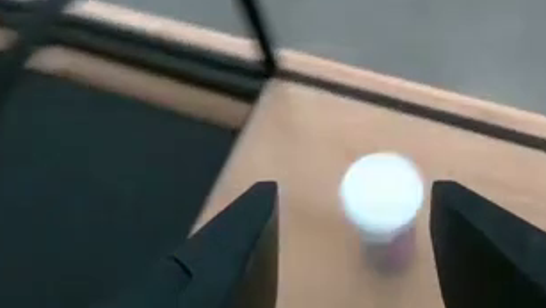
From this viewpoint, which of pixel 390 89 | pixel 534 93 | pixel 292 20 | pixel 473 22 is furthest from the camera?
pixel 292 20

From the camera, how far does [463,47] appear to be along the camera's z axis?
1293 mm

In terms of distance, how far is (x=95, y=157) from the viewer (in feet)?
1.141

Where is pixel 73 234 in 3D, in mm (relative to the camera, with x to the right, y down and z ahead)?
(-108, 43, 328)

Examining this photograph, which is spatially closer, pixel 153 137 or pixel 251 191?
pixel 251 191

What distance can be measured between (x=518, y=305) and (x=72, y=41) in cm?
36.0

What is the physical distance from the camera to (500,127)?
28.0 cm

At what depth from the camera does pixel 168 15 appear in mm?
1500

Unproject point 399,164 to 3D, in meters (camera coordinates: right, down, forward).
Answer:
(0.042, 0.003, 0.189)

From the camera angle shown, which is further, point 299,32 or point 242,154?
point 299,32

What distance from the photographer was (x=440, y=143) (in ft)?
0.836

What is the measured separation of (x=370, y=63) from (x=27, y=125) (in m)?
1.048

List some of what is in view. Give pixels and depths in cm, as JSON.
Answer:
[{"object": "small pink bottle", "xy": [381, 205], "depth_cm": 18.4}]

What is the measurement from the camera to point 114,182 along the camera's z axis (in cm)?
33.7

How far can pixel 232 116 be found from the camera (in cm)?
33.7

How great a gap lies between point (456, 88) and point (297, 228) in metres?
1.087

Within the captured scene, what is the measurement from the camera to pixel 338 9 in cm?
141.7

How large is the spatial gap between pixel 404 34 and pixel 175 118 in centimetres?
109.3
